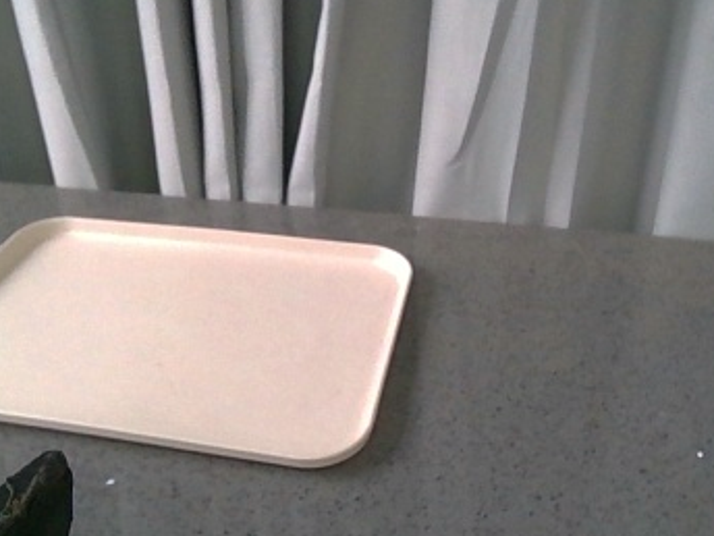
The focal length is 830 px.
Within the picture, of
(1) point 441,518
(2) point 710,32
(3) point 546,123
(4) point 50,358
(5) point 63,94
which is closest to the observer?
(1) point 441,518

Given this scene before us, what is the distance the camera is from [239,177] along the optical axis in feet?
2.299

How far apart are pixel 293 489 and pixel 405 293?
7.05 inches

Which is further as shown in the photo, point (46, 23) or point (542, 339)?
point (46, 23)

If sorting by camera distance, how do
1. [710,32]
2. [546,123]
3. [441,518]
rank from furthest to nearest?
[546,123] → [710,32] → [441,518]

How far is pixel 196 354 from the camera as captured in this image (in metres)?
0.514

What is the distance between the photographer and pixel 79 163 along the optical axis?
719 millimetres

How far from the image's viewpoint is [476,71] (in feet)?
1.910

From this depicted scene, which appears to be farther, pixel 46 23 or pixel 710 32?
pixel 46 23

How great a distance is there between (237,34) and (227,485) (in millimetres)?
353

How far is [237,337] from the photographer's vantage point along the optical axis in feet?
1.737

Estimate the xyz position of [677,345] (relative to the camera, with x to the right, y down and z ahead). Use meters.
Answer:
(0.203, 0.050, 0.525)

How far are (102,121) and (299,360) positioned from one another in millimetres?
330

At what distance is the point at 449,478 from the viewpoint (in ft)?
1.389

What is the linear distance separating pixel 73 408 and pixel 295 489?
0.477 feet

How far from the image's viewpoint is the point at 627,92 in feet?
2.002

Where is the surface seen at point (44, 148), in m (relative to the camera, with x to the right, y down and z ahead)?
(-0.280, -0.107, 0.740)

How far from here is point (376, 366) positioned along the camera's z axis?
19.62 inches

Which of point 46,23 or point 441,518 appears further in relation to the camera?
point 46,23

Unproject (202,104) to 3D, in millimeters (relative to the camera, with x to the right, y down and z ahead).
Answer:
(-126, -132, 673)

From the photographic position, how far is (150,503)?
1.342ft

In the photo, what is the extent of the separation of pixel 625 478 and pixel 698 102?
0.292 m

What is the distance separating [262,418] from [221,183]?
29.0 cm
